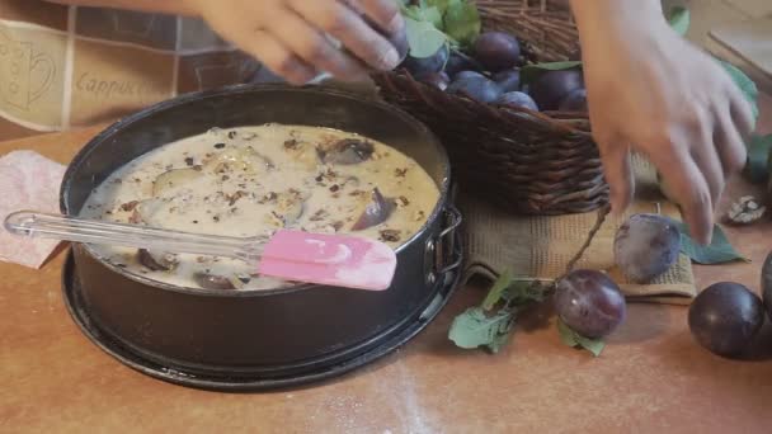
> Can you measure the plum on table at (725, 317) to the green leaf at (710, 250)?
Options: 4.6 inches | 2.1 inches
4.6 inches
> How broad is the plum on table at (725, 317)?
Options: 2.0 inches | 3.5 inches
2.0 inches
